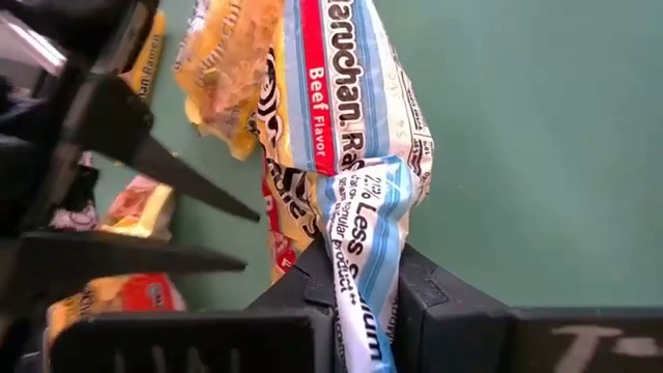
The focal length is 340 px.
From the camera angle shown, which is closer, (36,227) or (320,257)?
(320,257)

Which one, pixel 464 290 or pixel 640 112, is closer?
pixel 464 290

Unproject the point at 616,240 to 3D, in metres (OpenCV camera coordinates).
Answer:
(0.096, 0.018, 0.112)

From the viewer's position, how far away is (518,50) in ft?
0.451

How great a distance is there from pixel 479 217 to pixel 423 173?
0.060m

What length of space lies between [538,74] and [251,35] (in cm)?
13.4

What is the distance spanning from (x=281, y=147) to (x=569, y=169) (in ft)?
0.341

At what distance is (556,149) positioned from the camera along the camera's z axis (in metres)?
0.125

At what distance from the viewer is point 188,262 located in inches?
5.61

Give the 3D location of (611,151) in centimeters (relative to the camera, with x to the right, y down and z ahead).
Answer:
(9.7, -1.2, 11.5)

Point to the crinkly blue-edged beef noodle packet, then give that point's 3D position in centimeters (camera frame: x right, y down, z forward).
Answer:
[347, 123], at (0.5, -1.6, 8.9)

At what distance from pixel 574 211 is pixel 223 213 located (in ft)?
0.697

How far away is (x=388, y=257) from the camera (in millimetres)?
76

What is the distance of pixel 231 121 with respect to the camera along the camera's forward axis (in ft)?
0.679

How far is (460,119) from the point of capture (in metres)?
0.150

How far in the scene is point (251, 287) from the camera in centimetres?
22.3

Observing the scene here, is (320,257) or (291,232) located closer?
(320,257)

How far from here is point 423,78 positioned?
16.3 cm
